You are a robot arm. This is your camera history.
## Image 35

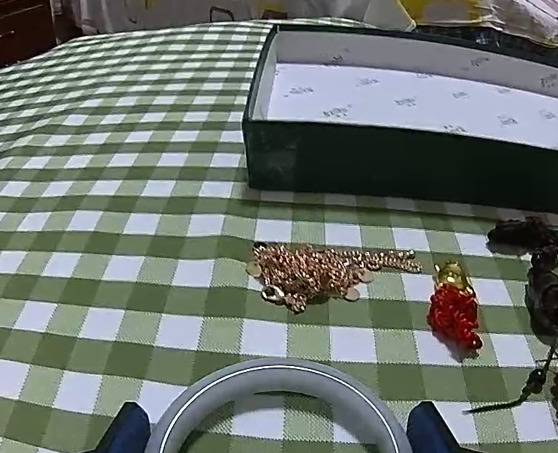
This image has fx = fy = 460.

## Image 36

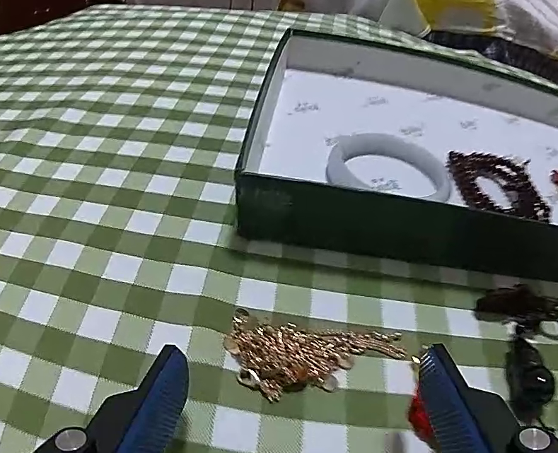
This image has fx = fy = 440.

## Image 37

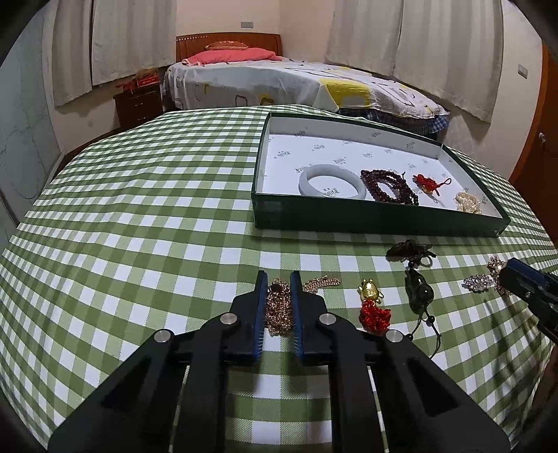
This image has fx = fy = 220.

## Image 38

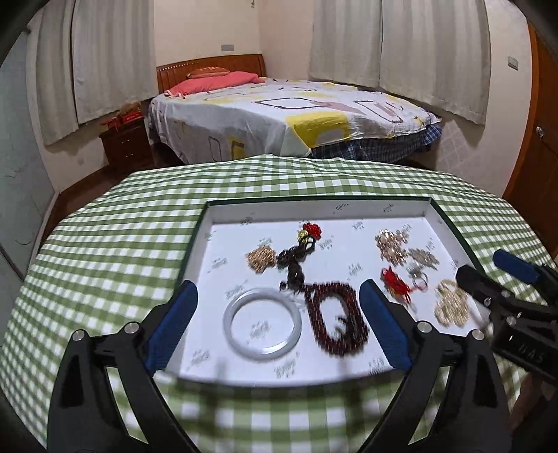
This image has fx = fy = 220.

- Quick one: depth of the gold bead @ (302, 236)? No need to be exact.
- 254 mm.
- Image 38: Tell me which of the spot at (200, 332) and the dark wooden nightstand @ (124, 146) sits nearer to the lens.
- The spot at (200, 332).
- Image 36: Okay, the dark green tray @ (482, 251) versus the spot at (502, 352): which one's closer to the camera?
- The spot at (502, 352).
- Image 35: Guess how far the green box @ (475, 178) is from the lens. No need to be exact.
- 201 mm.
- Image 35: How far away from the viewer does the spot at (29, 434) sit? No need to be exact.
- 112 mm.
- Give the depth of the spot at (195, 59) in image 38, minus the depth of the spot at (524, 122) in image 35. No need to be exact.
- 1391 mm.
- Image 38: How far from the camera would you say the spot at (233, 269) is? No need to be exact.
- 224 mm.
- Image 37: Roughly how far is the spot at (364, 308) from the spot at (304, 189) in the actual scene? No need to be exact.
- 119 mm.
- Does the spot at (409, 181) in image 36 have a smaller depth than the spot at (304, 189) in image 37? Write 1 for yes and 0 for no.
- 0
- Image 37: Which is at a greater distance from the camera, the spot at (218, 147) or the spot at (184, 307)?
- The spot at (218, 147).
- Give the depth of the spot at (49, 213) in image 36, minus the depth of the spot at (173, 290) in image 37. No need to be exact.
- 64 mm.
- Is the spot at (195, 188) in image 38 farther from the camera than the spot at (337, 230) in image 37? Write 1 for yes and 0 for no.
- 1
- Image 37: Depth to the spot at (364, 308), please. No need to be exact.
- 120 mm.
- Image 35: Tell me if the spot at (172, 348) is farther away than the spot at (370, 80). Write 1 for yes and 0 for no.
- 0
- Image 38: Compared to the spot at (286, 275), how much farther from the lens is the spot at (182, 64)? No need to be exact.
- 1413 mm.
